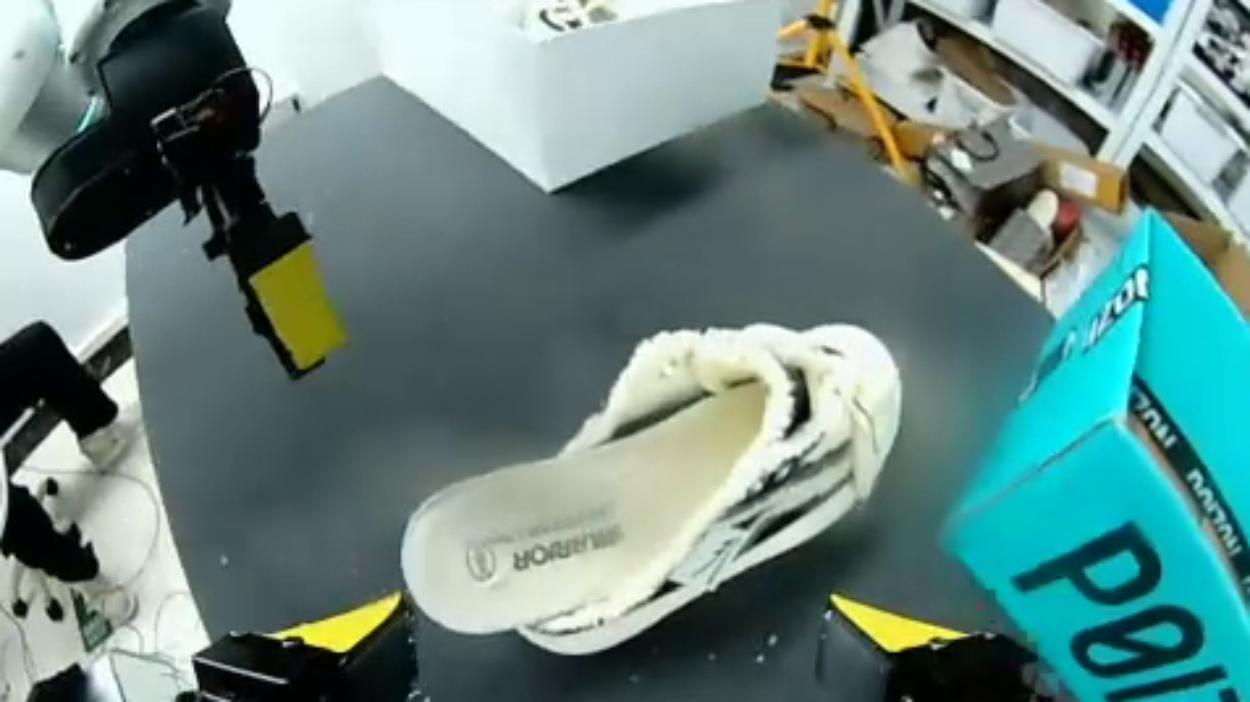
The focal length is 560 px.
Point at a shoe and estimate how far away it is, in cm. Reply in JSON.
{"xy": [703, 409], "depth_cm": 25.9}
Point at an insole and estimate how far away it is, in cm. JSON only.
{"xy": [517, 546], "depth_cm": 22.3}
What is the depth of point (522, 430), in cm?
32.4
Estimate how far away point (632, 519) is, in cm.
24.8
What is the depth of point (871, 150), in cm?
173.0
